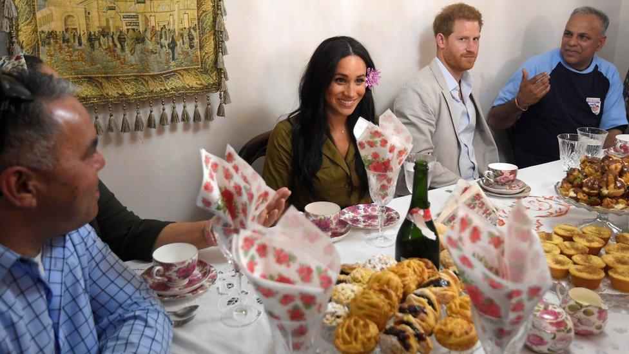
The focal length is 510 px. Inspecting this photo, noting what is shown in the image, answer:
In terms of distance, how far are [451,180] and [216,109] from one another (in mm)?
1091

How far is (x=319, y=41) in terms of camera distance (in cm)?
250

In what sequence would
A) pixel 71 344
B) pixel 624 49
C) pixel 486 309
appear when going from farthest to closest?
pixel 624 49 > pixel 71 344 > pixel 486 309

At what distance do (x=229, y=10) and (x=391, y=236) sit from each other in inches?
51.6

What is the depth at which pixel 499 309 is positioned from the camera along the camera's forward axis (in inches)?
28.4

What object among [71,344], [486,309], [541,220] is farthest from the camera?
[541,220]

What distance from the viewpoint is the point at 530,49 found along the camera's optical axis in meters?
3.37

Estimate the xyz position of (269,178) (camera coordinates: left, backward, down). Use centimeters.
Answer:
(18, -210, 1)

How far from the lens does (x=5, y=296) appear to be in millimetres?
830

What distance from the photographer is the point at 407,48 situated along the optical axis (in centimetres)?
282

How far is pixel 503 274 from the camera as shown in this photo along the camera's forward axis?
29.4 inches

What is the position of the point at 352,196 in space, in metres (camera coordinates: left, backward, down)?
(-0.15, -2.10, 0.08)

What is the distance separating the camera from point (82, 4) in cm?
185

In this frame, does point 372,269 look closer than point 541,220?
Yes

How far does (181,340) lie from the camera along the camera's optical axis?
3.36ft

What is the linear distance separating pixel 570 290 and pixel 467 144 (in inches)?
66.5

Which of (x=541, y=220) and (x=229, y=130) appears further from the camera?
(x=229, y=130)

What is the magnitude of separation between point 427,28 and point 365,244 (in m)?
1.85

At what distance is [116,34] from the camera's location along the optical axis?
6.39 ft

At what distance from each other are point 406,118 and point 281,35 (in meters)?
0.71

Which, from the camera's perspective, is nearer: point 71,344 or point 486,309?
point 486,309

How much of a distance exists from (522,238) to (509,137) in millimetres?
2711

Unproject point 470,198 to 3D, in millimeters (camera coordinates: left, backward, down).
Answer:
(-421, -1390, 58)
